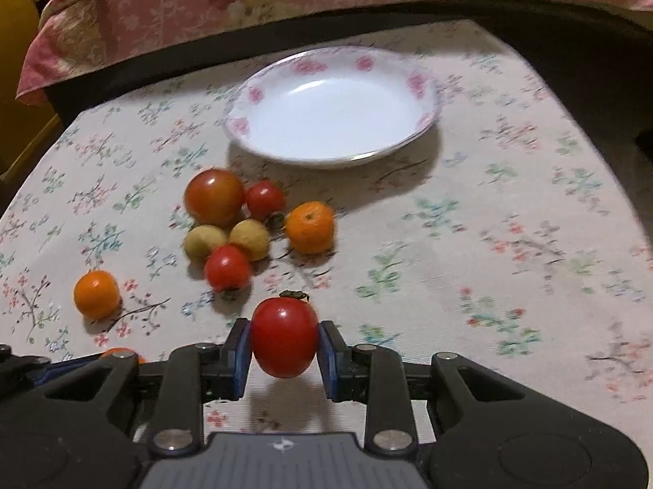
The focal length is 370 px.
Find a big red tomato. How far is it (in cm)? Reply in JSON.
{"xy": [283, 322], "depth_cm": 12.9}
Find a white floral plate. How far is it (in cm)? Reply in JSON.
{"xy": [341, 105], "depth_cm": 32.7}
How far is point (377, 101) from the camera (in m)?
0.318
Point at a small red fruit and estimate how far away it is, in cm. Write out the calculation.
Location: (263, 198)
Edge pixels: (248, 208), (281, 189)
Span in the image = √((281 - 248)² + (208 - 189)²) = 38 px
Real span ≈ 2.6 cm
Depth = focal length · real span / span in the image = 370 · 2.6 / 38 = 25.3 cm
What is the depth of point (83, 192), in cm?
34.0
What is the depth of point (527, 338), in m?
0.171
